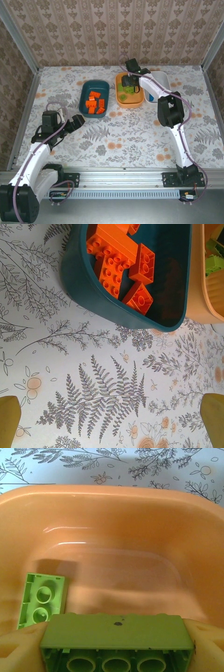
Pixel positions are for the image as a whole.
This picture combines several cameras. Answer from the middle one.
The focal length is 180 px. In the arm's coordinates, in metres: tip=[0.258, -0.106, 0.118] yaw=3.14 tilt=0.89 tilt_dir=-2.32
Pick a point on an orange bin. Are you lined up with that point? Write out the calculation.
Orange bin: pixel (217, 303)
Spot straight below the gripper: (39, 386)
Offset right in the picture: about 0.379 m
Offset up in the picture: about 0.152 m
Picture right, in the arm's axes = (cos(yaw), sin(yaw)) = (cos(3.14), sin(3.14)) = (-1.000, 0.002)
Picture up, in the arm's axes = (-sin(yaw), cos(yaw)) = (-0.002, -1.000)
Move = offset right * picture right + offset up * picture up = 0.379 * (-1.000, 0.002) + 0.152 * (-0.002, -1.000) = (-0.379, -0.151) m
Target = tip + move = (0.258, -0.106) + (-0.379, -0.151) = (-0.121, -0.257) m
Distance to move = sqrt((-0.379)^2 + (-0.151)^2) = 0.408 m
Lined up (within 0.02 m)? 0.408 >= 0.02, so no
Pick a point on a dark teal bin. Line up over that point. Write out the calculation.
Dark teal bin: pixel (95, 294)
Spot straight below the gripper: (39, 386)
Offset right in the picture: about 0.023 m
Offset up in the picture: about 0.078 m
Picture right, in the arm's axes = (cos(yaw), sin(yaw)) = (cos(3.14), sin(3.14)) = (-1.000, 0.002)
Picture up, in the arm's axes = (-sin(yaw), cos(yaw)) = (-0.002, -1.000)
Move = offset right * picture right + offset up * picture up = 0.023 * (-1.000, 0.002) + 0.078 * (-0.002, -1.000) = (-0.023, -0.078) m
Target = tip + move = (0.258, -0.106) + (-0.023, -0.078) = (0.235, -0.184) m
Distance to move = sqrt((-0.023)^2 + (-0.078)^2) = 0.081 m
Already lined up (within 0.02 m)? 0.081 >= 0.02, so no
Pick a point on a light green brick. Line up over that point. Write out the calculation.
Light green brick: pixel (215, 263)
Spot straight below the gripper: (39, 386)
Offset right in the picture: about 0.291 m
Offset up in the picture: about 0.201 m
Picture right, in the arm's axes = (cos(yaw), sin(yaw)) = (cos(3.14), sin(3.14)) = (-1.000, 0.002)
Picture up, in the arm's axes = (-sin(yaw), cos(yaw)) = (-0.002, -1.000)
Move = offset right * picture right + offset up * picture up = 0.291 * (-1.000, 0.002) + 0.201 * (-0.002, -1.000) = (-0.291, -0.200) m
Target = tip + move = (0.258, -0.106) + (-0.291, -0.200) = (-0.033, -0.306) m
Distance to move = sqrt((-0.291)^2 + (-0.200)^2) = 0.353 m
Already lined up (within 0.02 m)? 0.353 >= 0.02, so no
